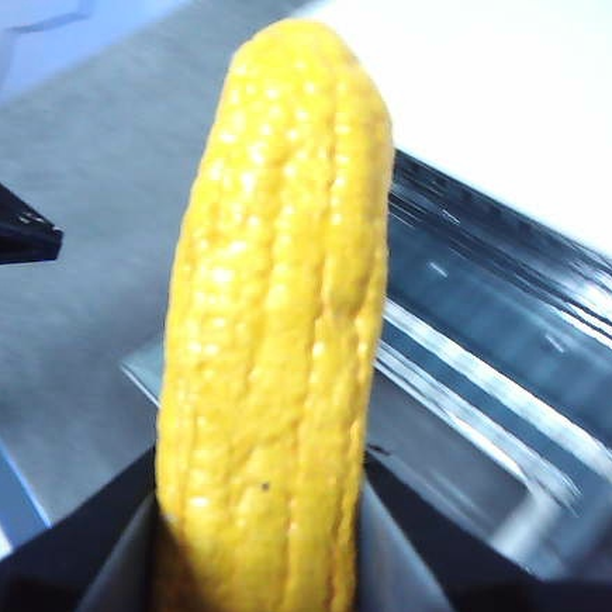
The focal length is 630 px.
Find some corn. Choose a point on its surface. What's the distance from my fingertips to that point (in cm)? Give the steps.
Where the fingertips would meet: pixel (256, 457), depth ≈ 13.4 cm
Corn: pixel (275, 282), depth ≈ 9.6 cm
Forward = object depth − fingertip depth = 9.6 − 13.4 = -3.8 cm
Right of the fingertips ≈ 0.3 cm
Down from the fingertips ≈ -3.4 cm
Straight-line distance = √(forward² + right² + down²) = √((-3.8)² + 0.3² + (-3.4)²) = 5.1 cm
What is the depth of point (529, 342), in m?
0.407
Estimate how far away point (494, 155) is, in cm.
30.8
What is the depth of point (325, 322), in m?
0.097
